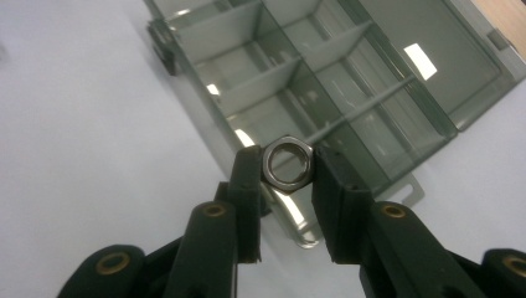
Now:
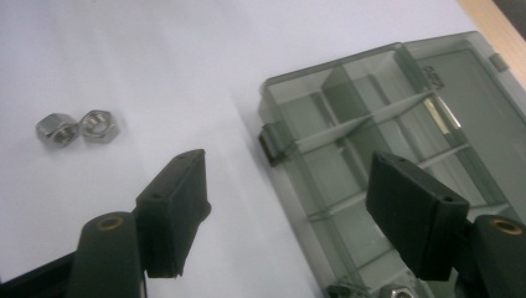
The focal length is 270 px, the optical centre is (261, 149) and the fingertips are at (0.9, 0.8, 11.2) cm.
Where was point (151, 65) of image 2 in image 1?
out of view
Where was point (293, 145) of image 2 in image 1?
[172, 38]
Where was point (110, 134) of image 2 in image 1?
out of view
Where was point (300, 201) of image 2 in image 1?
[206, 107]
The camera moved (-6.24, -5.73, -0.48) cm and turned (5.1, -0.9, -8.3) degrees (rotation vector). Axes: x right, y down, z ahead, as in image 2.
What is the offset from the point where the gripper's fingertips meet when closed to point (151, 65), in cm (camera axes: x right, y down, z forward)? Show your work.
Same point in image 1: out of view, so can't triangulate
Depth ≈ 21.9 cm
Right of the camera = (x - centre x) * depth / focal length = (151 - 261) * 21.9 / 270 = -8.9 cm
Down from the camera = (y - centre y) * depth / focal length = (65 - 149) * 21.9 / 270 = -6.8 cm
From the fingertips = (right, down, depth) - fingertips = (-8.9, -6.8, 21.9) - (0.9, 0.8, 11.2) = (-9.8, -7.6, 10.7) cm
Would the fingertips close on that exact spot? no
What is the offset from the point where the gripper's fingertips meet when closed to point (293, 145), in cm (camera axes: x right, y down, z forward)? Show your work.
Same point in image 1: (172, 38)
Lens distortion: small
With the camera's turn undone = (172, 38) rotated by (-5.1, 0.9, 8.3) degrees = (194, 55)
Parallax in x = 194 - 293 = -99 px
Pixels from centre = 194 - 261 = -67 px
Depth = (focal length * move right - pixels from centre * move ahead) / parallax = (270 * (-6.24) - (-67) * (-0.48)) / (-99) = (-1684.8 - 32.16) / (-99) = -1716.96 / (-99) = 17.3 cm
Right of the camera = (x - centre x) * depth / focal length = (293 - 261) * 17.3 / 270 = 2.1 cm
Down from the camera = (y - centre y) * depth / focal length = (145 - 149) * 17.3 / 270 = -0.3 cm
From the fingertips = (right, down, depth) - fingertips = (2.1, -0.3, 17.3) - (0.9, 0.8, 11.2) = (1.2, -1.1, 6.1) cm
Would the fingertips close on that exact spot? no
